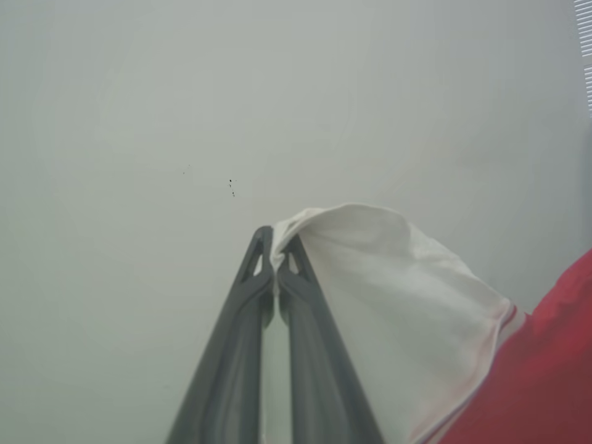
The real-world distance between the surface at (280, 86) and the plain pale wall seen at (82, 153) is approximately 33 centimetres.
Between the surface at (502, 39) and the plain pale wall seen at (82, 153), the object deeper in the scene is the surface at (502, 39).
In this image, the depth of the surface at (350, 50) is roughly 53 centimetres.
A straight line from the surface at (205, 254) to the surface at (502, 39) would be 70 centimetres long.
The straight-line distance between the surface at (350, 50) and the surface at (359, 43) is 2 centimetres.
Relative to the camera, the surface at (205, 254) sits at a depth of 52 centimetres.
